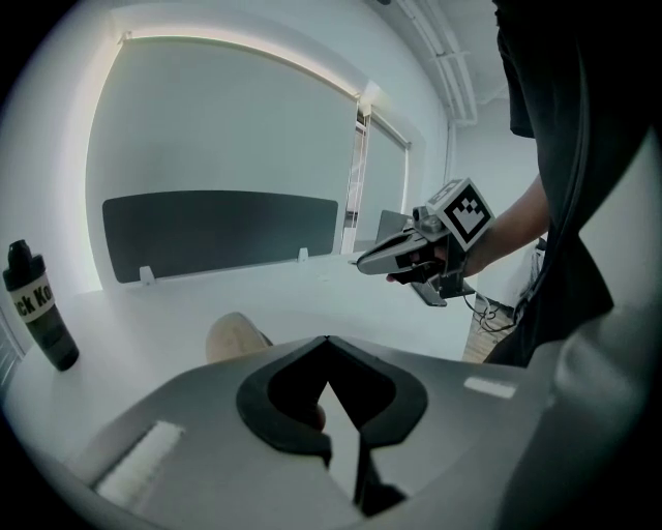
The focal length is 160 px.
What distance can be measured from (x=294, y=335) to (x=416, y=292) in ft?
1.374

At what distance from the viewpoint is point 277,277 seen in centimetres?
47.2

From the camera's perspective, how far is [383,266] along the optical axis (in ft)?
0.692

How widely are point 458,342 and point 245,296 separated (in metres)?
0.520

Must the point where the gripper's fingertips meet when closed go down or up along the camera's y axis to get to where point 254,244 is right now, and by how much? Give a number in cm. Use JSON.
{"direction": "up", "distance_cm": 11.3}

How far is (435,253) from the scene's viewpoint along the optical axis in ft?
0.602

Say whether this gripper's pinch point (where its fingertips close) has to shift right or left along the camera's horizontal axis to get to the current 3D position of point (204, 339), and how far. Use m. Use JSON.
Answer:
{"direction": "left", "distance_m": 0.233}

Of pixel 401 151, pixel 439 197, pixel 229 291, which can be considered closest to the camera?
pixel 439 197

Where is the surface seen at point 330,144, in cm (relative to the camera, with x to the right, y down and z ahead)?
(-0.1, -65.3, 74.2)

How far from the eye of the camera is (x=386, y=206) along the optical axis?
4.230 feet

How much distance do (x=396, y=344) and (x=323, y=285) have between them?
26.2 cm

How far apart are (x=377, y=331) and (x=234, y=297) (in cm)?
34.2

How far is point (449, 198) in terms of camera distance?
0.145m

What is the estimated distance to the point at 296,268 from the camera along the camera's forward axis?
557mm

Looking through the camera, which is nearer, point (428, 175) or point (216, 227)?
point (216, 227)

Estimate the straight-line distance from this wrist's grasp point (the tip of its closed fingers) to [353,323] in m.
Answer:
0.232

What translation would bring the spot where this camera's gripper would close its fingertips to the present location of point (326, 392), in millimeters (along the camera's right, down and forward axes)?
(-14, 126, 69)

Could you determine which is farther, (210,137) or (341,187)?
(341,187)

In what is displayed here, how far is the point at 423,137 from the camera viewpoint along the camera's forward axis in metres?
1.136

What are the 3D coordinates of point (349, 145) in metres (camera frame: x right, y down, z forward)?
(0.113, -0.719, 0.822)

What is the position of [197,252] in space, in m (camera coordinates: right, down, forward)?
(-0.393, -0.032, 0.378)

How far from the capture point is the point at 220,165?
1.530ft

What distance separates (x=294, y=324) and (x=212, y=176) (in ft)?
1.985

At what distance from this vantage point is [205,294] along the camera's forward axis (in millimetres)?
329

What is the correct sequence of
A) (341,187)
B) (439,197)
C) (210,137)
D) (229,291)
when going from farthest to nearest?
1. (341,187)
2. (210,137)
3. (229,291)
4. (439,197)

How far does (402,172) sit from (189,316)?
5.947 ft

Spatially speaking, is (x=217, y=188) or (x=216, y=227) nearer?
(x=216, y=227)
